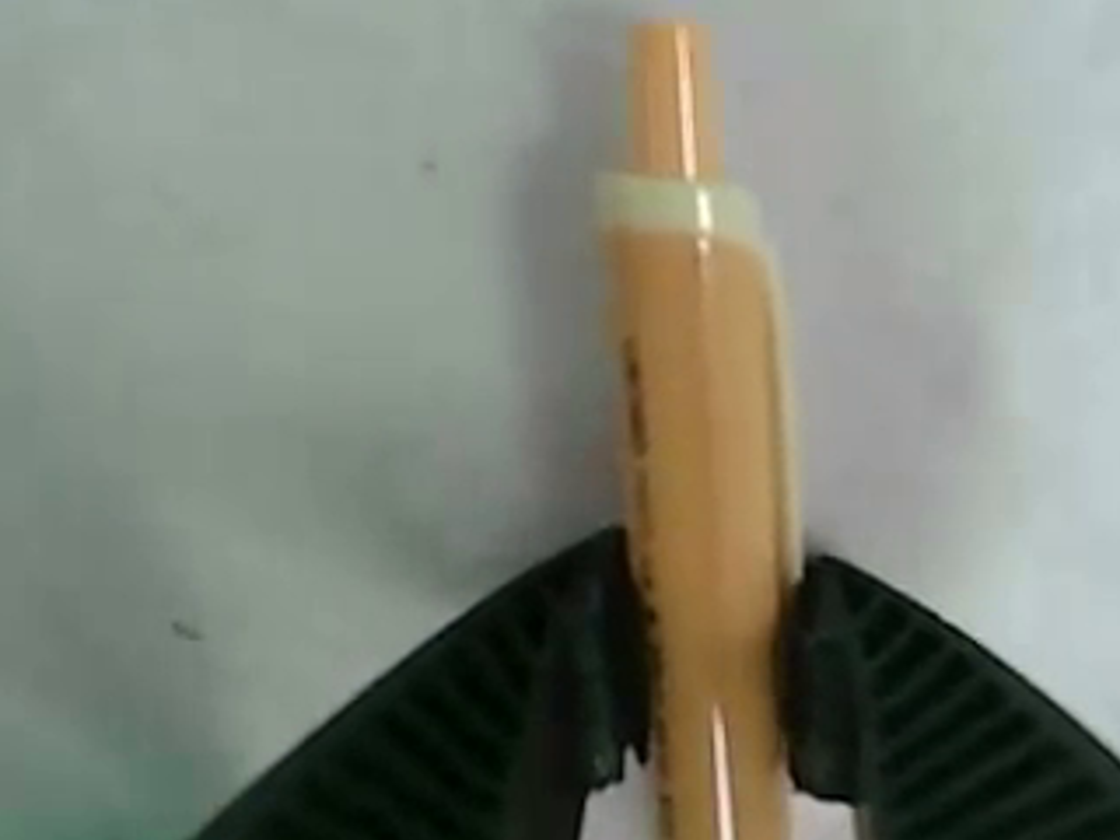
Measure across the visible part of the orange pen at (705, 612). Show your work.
True size ≈ 1.2 cm
Edge pixels: (644, 617), (790, 606)
Apparent size = √((790 - 644)² + (617 - 606)²) = 146 px
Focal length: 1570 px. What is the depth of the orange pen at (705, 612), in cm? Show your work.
Depth = focal length × true size / apparent size = 1570 × 1.2 / 146 = 12.9 cm
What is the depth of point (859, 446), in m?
0.15
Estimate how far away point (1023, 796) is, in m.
0.10
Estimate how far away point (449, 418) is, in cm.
14.6
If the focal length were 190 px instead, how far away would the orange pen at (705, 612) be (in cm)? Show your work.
Depth = focal length × true size / apparent size = 190 × 1.2 / 146 = 1.6 cm
